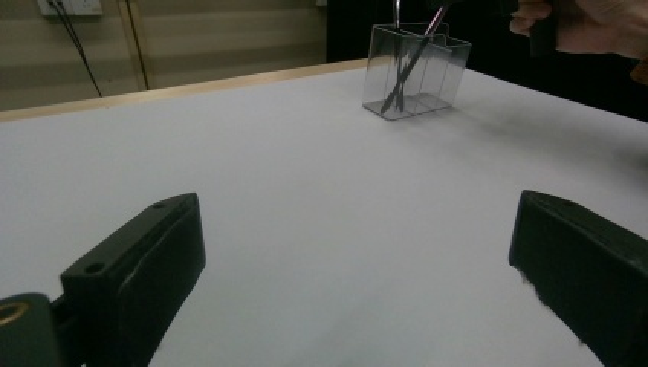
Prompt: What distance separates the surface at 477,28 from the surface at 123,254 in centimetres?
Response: 103.0 centimeters

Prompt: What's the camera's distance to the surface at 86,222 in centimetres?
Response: 23.1 centimeters

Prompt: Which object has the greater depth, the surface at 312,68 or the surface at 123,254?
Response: the surface at 312,68

